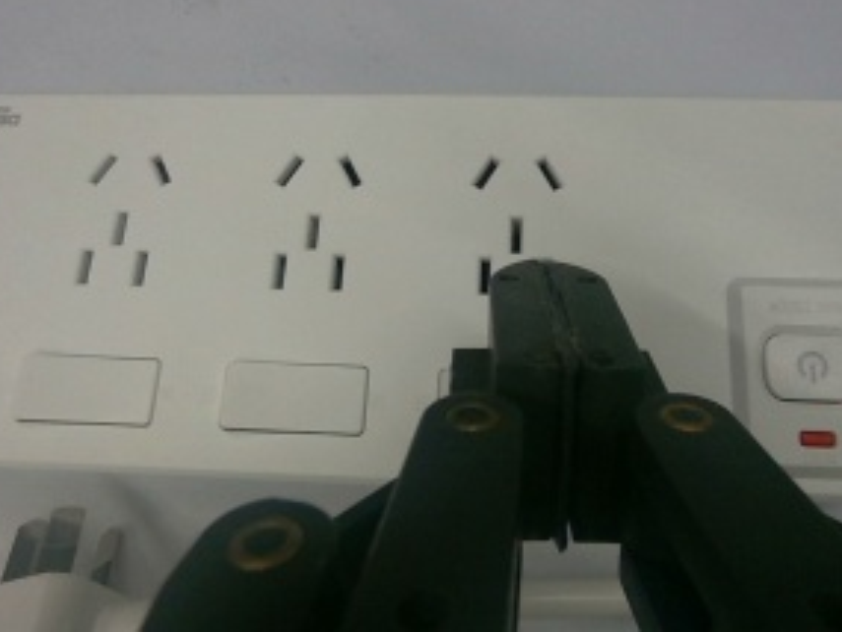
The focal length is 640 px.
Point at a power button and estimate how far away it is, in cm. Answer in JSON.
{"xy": [810, 358], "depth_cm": 12.5}
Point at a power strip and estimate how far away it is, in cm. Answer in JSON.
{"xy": [193, 299], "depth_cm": 13.7}
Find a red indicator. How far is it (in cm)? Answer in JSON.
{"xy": [816, 438], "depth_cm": 12.2}
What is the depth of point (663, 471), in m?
0.06
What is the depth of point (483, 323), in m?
0.13
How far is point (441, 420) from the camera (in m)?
0.07
